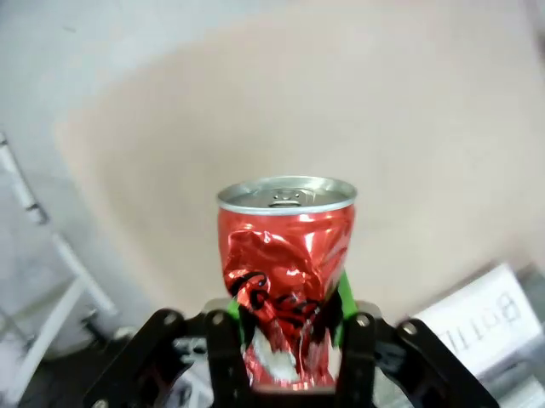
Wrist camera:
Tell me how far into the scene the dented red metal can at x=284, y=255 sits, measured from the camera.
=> Looks like 0.112 metres.
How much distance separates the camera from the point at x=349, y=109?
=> 0.202 metres, roughly.
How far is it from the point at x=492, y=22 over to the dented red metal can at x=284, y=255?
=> About 0.265 metres.
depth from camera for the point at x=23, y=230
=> Close to 1.040 metres.
